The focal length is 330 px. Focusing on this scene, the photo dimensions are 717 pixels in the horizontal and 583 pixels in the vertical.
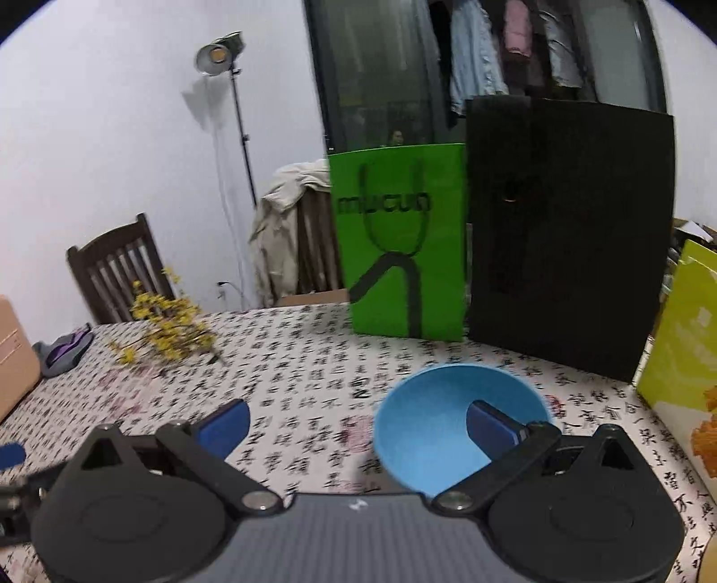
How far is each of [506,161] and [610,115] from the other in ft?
0.458

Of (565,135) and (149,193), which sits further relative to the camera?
(149,193)

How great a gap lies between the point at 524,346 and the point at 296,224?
3.170ft

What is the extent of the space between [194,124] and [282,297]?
3.651ft

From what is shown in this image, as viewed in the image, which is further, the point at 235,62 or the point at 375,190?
the point at 235,62

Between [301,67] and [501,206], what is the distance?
5.666 ft

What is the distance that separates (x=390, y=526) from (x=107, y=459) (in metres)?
0.080

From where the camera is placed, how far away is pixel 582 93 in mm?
2028

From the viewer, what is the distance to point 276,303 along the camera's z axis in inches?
52.16

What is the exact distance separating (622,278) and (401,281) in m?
0.294

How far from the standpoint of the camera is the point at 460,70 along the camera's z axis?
1.856 meters

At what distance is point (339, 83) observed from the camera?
154.2 cm

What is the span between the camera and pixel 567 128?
25.5cm

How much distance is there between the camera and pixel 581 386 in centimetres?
34.7

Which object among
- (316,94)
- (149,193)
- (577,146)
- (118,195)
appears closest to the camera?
(577,146)

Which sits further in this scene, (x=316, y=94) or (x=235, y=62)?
(x=316, y=94)

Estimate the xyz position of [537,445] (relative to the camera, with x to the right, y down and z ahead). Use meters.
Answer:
(0.046, 0.032, 0.074)

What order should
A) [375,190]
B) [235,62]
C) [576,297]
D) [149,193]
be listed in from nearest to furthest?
[576,297] → [375,190] → [149,193] → [235,62]

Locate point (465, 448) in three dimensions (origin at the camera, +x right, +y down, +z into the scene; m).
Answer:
(0.105, 0.125, 0.304)

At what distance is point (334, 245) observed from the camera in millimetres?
1220

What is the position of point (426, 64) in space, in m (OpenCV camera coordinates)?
(0.372, -1.448, 1.425)

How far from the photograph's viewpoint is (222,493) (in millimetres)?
57

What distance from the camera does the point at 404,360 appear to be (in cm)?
45.4
